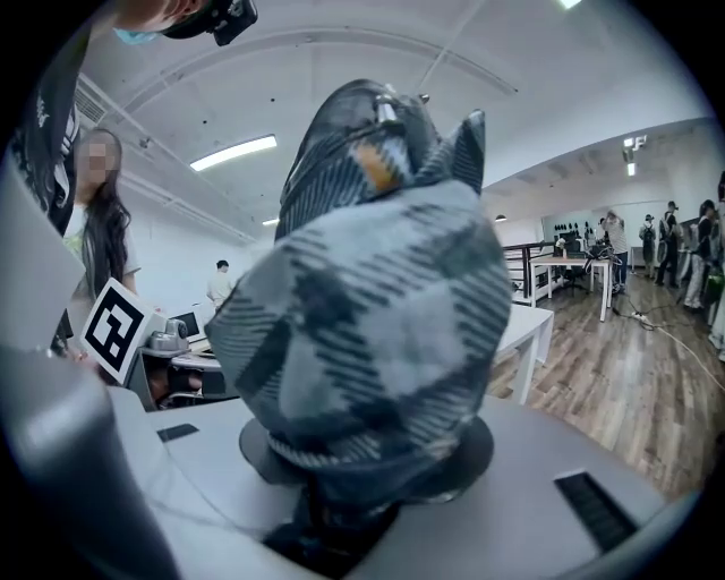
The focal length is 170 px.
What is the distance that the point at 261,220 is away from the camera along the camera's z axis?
5.953 m

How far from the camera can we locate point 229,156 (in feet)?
5.679

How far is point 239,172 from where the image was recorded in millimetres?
3191

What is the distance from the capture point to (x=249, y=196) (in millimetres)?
4376

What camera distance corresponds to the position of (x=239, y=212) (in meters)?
4.706

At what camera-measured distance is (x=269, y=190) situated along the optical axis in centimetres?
444.9

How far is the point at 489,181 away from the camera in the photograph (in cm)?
271.4
